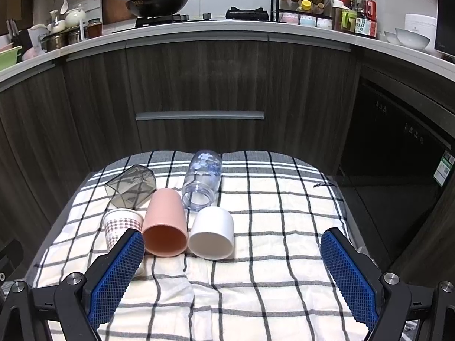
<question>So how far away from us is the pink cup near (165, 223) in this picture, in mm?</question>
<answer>Somewhere near 312 mm.</answer>
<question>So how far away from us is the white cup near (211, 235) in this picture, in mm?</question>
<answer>Somewhere near 314 mm.</answer>
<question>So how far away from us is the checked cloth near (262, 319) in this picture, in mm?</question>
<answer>Somewhere near 259 mm.</answer>
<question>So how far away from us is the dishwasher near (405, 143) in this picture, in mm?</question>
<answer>Somewhere near 564 mm.</answer>
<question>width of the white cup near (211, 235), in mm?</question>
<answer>64 mm wide.</answer>
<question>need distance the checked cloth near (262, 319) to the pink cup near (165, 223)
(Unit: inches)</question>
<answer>It's about 7.6 in.</answer>
